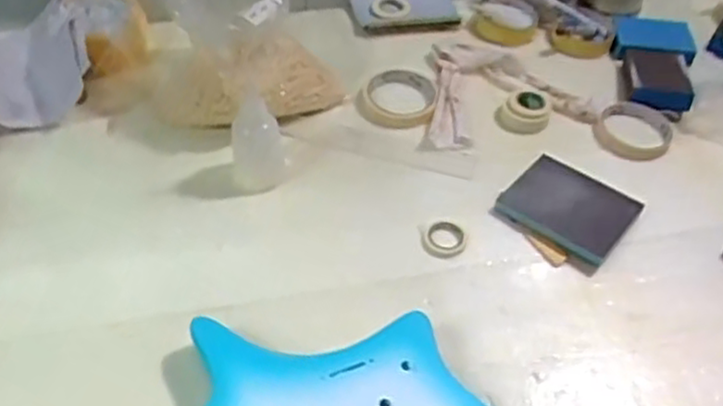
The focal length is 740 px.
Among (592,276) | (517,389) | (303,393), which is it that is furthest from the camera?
(592,276)

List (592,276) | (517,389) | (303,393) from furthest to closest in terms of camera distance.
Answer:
(592,276) > (517,389) > (303,393)

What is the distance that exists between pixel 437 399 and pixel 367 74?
18.94 inches

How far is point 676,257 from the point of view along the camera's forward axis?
0.716 metres

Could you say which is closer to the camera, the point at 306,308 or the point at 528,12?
the point at 306,308

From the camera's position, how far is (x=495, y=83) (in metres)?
0.854

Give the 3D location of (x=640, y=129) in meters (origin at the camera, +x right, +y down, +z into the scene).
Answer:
(0.304, -0.080, 0.804)

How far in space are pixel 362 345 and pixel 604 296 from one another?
9.77 inches

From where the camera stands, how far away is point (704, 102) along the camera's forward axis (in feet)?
2.683

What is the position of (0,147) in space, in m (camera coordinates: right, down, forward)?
(-0.385, -0.059, 0.786)

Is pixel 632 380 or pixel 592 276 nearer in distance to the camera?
pixel 632 380

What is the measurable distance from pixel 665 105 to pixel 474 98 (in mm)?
208

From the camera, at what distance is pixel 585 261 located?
2.326 feet

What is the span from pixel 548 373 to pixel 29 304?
465 millimetres

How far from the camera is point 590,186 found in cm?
74.0

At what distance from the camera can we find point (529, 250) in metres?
0.718

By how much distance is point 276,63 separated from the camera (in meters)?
0.796

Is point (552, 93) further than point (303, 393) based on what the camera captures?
Yes

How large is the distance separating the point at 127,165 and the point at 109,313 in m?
0.187

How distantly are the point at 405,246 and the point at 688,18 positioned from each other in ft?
1.622

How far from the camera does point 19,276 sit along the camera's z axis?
2.238ft

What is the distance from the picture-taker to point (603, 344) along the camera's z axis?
0.653 meters

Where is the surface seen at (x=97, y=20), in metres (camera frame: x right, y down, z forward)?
(-0.305, -0.211, 0.850)
